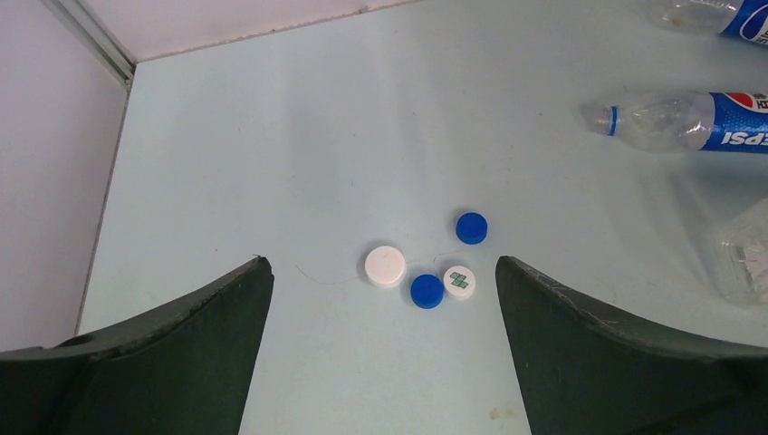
> Suppose the white cap located at (385, 260) stays put and the bottle located at (667, 121) is blown away from it. Would the bottle located at (667, 121) drift to the right in the photo?
yes
> If you cut out the blue cap located at (427, 289) and the bottle located at (667, 121) and pasted them in a row reversing their left-to-right order, which would be leftmost, the blue cap located at (427, 289) or the bottle located at (667, 121)?
the bottle
